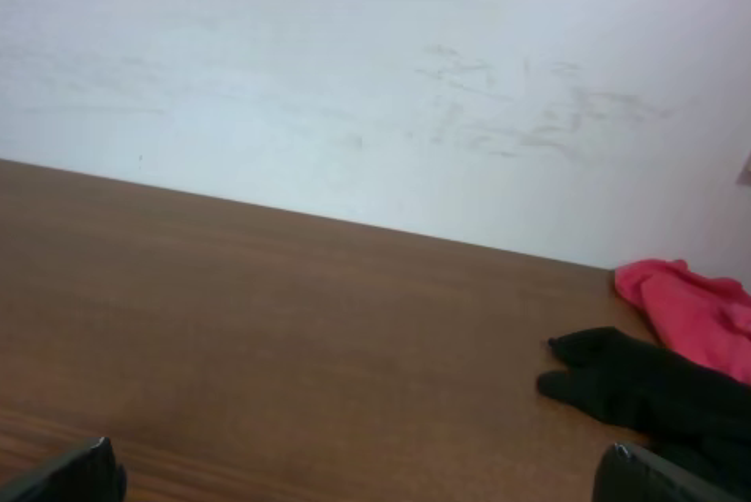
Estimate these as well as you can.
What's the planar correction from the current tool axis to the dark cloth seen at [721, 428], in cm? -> right: 23.8, down: 15.7
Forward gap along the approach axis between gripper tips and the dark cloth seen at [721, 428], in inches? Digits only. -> 7.6
